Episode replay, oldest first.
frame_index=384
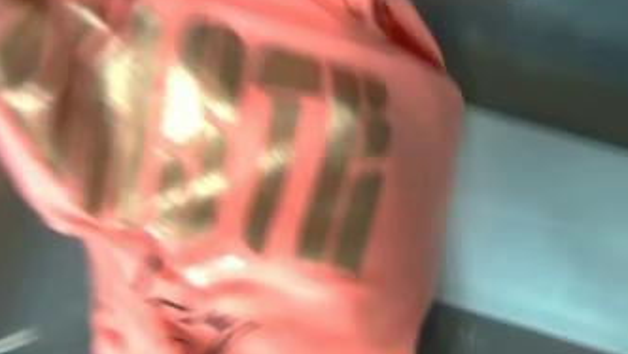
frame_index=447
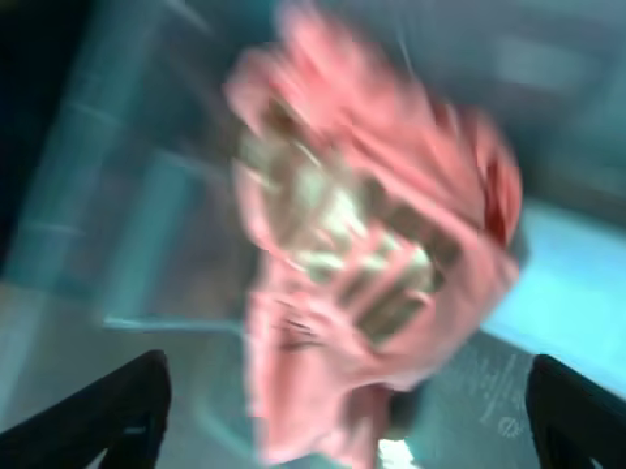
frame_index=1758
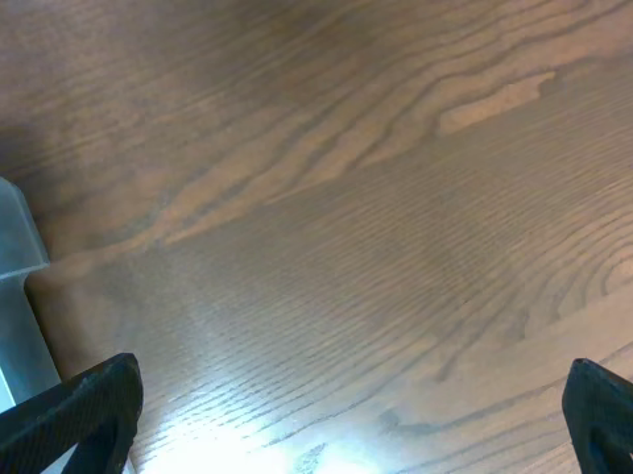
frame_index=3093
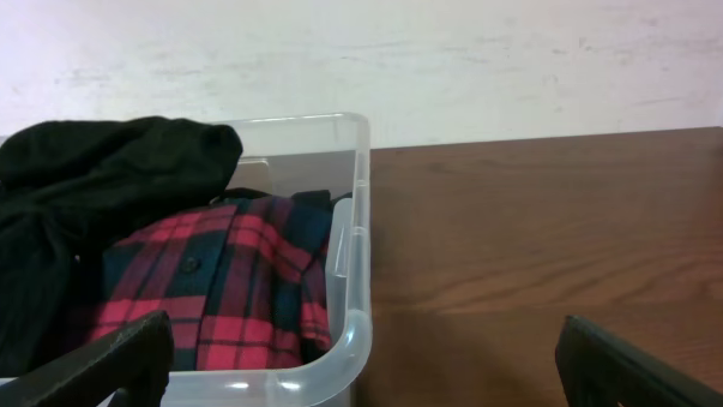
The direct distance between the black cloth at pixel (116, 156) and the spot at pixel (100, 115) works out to 13.9 inches.
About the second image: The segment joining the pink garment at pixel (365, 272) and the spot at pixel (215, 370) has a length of 6.7 inches.
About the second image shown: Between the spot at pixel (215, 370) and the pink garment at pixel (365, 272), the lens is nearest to the pink garment at pixel (365, 272).
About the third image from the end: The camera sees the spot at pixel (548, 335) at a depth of 8.5 inches.
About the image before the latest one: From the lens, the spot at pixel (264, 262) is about 12.5 inches away.
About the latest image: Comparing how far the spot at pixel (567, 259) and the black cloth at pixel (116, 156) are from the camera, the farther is the spot at pixel (567, 259).
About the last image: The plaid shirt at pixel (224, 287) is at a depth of 8.3 inches.
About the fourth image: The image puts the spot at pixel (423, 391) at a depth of 10.3 inches.
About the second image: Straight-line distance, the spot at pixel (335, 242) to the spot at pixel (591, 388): 5.4 inches.
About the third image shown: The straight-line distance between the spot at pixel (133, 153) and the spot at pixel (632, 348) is 17.2 inches.
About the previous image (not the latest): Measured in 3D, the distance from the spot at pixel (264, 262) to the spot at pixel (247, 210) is 1.6 inches.
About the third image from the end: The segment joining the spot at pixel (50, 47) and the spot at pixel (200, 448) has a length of 13.7 inches.
